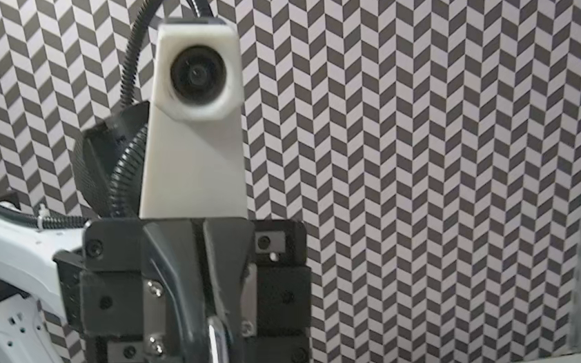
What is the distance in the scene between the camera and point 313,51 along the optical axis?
2.310ft

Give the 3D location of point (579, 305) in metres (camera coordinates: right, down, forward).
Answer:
(0.476, 0.203, 0.881)

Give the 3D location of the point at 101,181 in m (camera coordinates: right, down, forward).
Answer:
(-0.109, 0.001, 0.251)

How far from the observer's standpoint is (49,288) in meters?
0.323

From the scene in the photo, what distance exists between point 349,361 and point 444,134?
388mm

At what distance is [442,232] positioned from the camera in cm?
81.2

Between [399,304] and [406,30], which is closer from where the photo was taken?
[406,30]

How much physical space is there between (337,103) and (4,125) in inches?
19.57

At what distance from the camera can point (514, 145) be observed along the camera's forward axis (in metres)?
0.805

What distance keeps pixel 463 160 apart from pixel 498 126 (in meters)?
0.067

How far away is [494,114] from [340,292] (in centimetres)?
34.4

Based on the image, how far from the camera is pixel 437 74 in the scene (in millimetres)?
752

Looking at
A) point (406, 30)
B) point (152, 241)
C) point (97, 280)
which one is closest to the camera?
point (152, 241)

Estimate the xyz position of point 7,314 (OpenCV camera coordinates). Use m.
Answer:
(-0.295, 0.132, 0.423)

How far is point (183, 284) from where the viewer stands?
0.445ft

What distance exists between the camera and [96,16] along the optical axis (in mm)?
627

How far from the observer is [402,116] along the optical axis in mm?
755

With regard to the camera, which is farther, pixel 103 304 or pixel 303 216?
pixel 303 216

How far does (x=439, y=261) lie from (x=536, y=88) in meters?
0.278

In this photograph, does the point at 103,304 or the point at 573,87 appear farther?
the point at 573,87

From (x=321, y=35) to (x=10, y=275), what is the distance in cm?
52.1

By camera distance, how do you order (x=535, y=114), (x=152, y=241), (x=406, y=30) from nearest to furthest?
(x=152, y=241) < (x=406, y=30) < (x=535, y=114)

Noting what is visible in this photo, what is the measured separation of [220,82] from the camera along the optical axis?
0.188 meters
